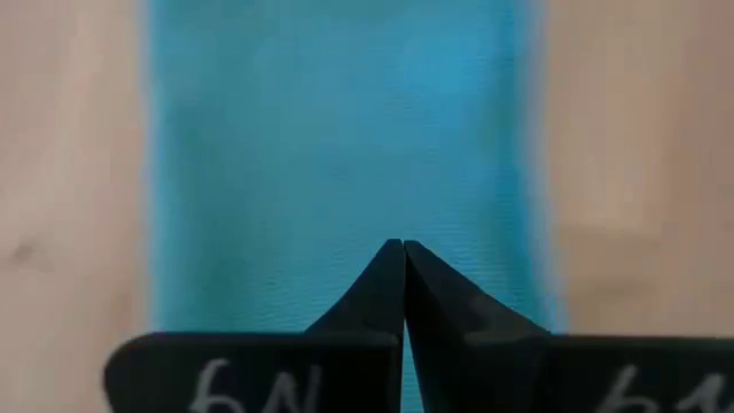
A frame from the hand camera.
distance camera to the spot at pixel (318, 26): 150 mm.
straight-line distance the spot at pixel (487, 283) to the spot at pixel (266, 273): 85 mm.
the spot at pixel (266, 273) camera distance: 141 mm.
